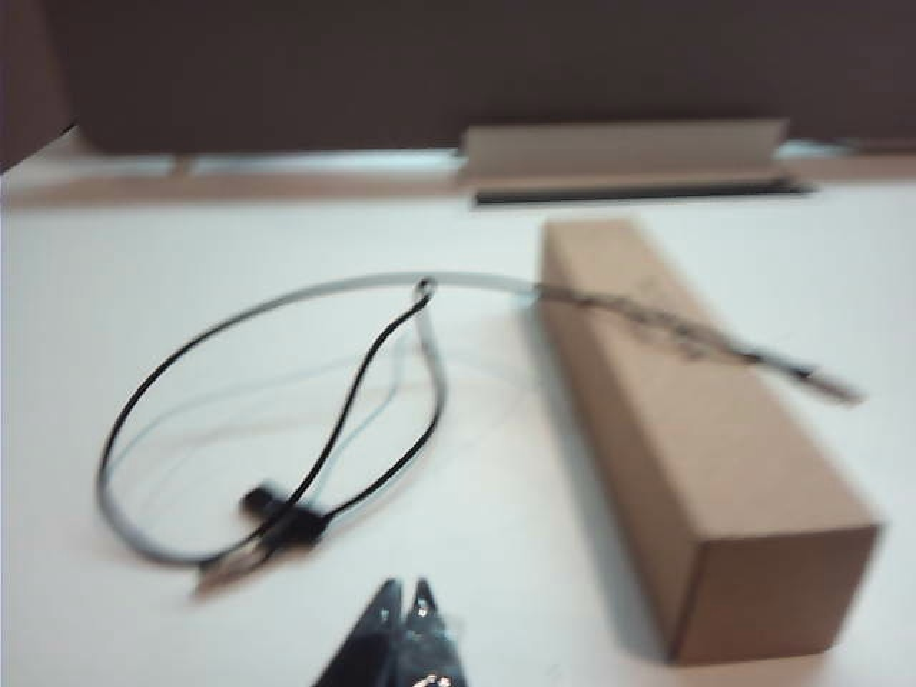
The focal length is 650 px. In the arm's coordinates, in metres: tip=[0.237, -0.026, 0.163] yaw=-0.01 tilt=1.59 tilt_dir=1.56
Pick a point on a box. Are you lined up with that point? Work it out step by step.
Box: pixel (752, 540)
Where the gripper would land if lowered vertically: below the image
Error right in the image ~ 0.103 m
Error up in the image ~ 0.099 m
Image right, in the arm's axes = (cos(yaw), sin(yaw)) = (cos(-0.01), sin(-0.01)) = (1.000, -0.010)
Image up, in the arm's axes = (-sin(yaw), cos(yaw)) = (0.010, 1.000)
Move = error right * image right + error up * image up = 0.103 * (1.000, -0.010) + 0.099 * (0.010, 1.000) = (0.104, 0.098) m
Target = tip + move = (0.237, -0.026) + (0.104, 0.098) = (0.341, 0.072) m
Distance to move = sqrt(0.104**2 + 0.098**2) = 0.143 m
Lined up (within 0.02 m)? 0.143 >= 0.02, so no
